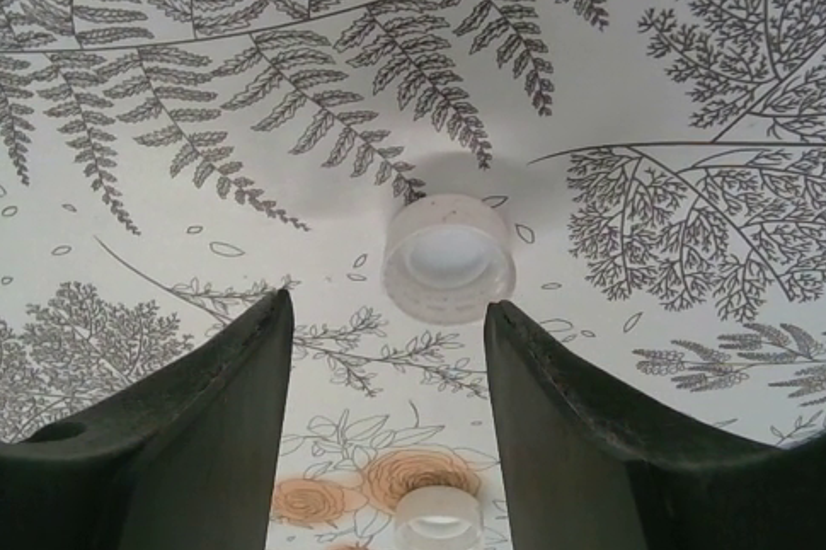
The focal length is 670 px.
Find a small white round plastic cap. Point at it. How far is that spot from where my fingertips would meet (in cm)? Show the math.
Where the fingertips would meet: pixel (387, 310), depth ≈ 14.9 cm
Small white round plastic cap: pixel (450, 268), depth ≈ 15.7 cm
Forward = object depth - fingertip depth = 15.7 - 14.9 = 0.8 cm
Right of the fingertips ≈ 1.5 cm
Down from the fingertips ≈ -0.9 cm
Straight-line distance = √(forward² + right² + down²) = √(0.8² + 1.5² + (-0.9)²) = 1.9 cm
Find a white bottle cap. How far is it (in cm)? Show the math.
Pixel: (438, 520)
Opposite edges: (395, 525), (481, 525)
Size in the image = 481 - 395 = 86 px
Physical size ≈ 2.9 cm
Distance from the camera = focal length × physical size / size in the image = 670 × 2.9 / 86 = 22.6 cm
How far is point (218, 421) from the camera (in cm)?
8.7
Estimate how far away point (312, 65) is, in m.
0.140
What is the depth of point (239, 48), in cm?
13.9
